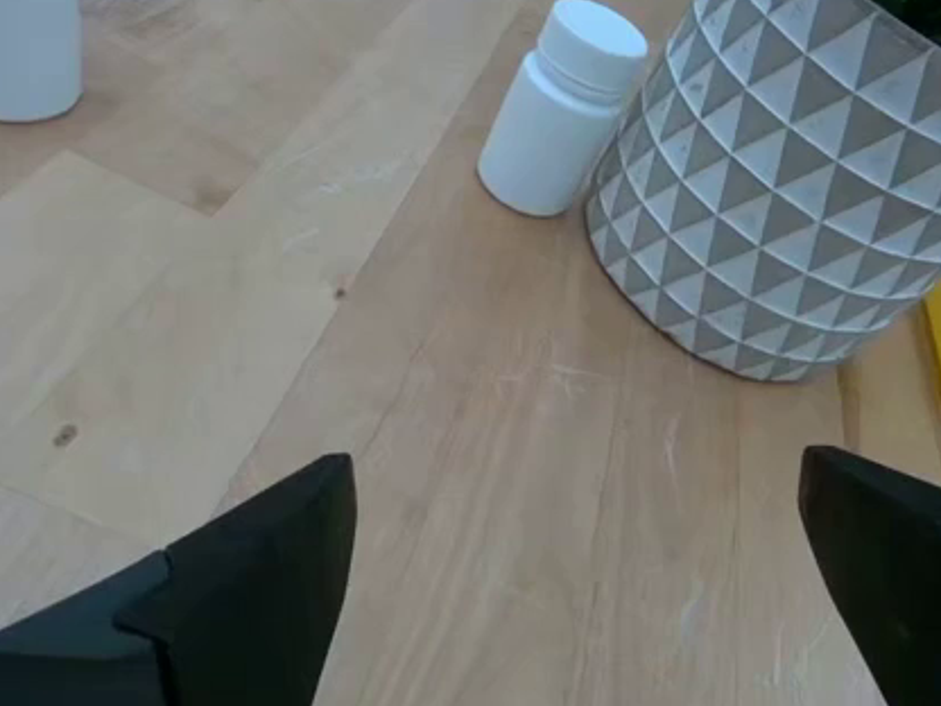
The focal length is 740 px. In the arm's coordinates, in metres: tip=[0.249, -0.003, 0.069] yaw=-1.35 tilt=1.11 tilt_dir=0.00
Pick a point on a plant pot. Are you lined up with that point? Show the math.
Plant pot: at (817, 182)
Going straight down, the gripper lands at: (405, 646)
Error right in the image: about 0.088 m
Error up in the image: about 0.120 m
Image right, in the arm's axes = (cos(yaw), sin(yaw)) = (cos(-1.35), sin(-1.35)) = (0.219, -0.976)
Image up, in the arm's axes = (-sin(yaw), cos(yaw)) = (0.976, 0.219)
Move = error right * image right + error up * image up = 0.088 * (0.219, -0.976) + 0.120 * (0.976, 0.219) = (0.136, -0.060) m
Target = tip + move = (0.249, -0.003) + (0.136, -0.060) = (0.385, -0.063) m
Length of the move = sqrt(0.136^2 + (-0.060)^2) = 0.149 m
Lined up (within 0.02 m)? 0.149 >= 0.02, so no
